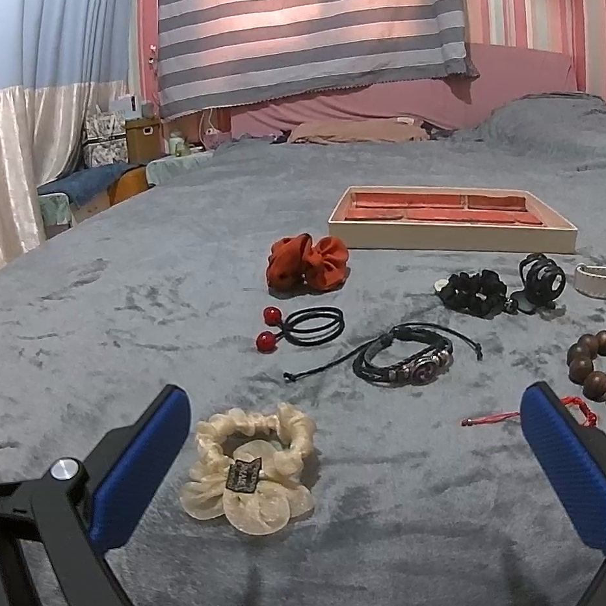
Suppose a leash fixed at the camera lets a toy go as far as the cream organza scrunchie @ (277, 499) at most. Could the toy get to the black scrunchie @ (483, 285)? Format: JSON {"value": "no"}
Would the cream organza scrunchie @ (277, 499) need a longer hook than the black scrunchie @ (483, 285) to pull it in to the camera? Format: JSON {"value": "no"}
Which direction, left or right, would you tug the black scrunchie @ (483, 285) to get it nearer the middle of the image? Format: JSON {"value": "left"}
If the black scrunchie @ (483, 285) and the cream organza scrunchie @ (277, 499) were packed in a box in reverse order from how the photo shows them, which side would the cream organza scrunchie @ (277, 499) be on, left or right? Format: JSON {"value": "right"}
